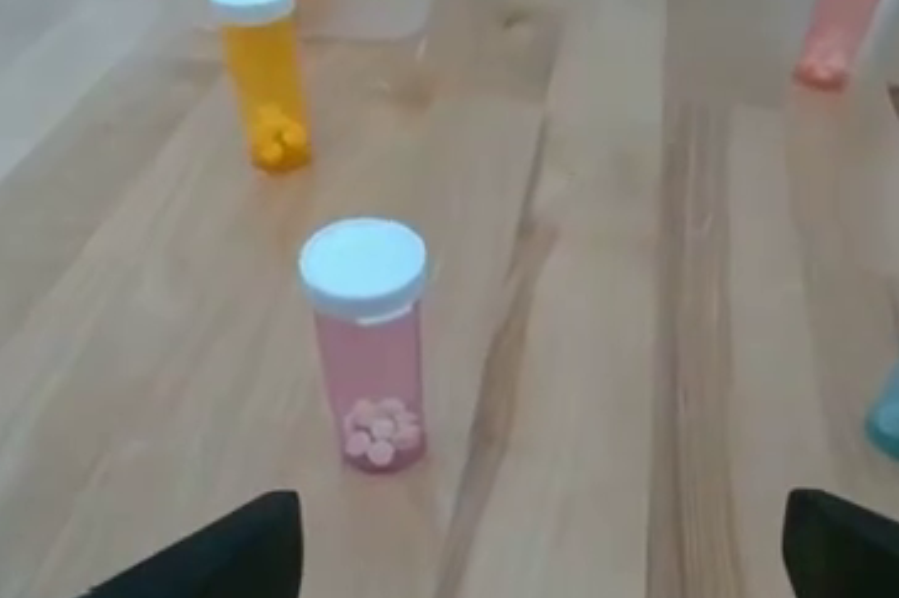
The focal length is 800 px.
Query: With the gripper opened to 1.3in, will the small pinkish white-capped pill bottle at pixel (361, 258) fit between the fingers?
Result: Yep.
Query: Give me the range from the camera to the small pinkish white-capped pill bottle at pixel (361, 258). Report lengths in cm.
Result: 16.6cm.
